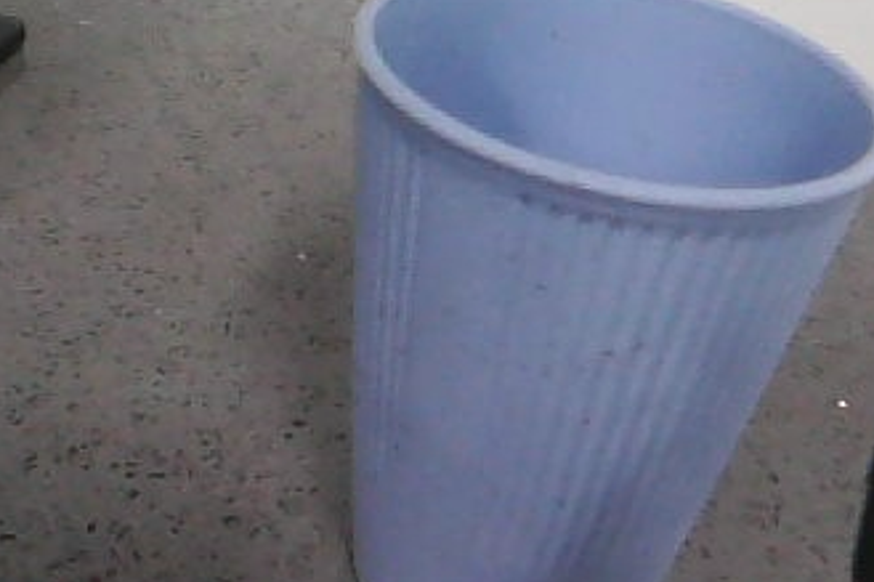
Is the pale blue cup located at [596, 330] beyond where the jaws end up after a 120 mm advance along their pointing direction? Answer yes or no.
no
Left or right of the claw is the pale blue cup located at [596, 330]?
right
